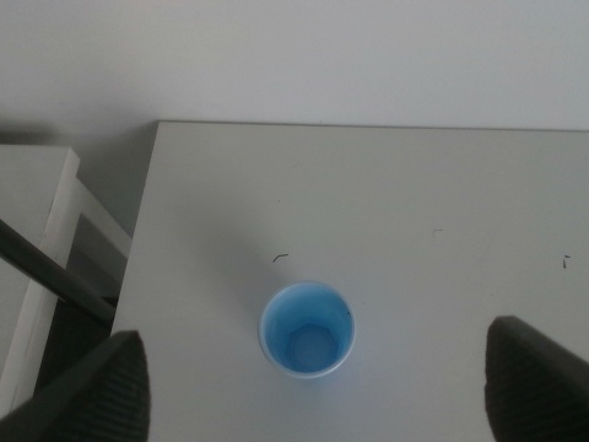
How far are the cup at (307, 330) and the spot at pixel (585, 230) from each other? (Unit: cm) No need to be exact.
27
How far are the spot at pixel (323, 391) and the spot at pixel (140, 80) from each other? (Unit: cm) No need to be exact.
34
How far are the spot at pixel (298, 46) and the spot at pixel (84, 301) from each other? (Unit: cm) No need to be exact.
28
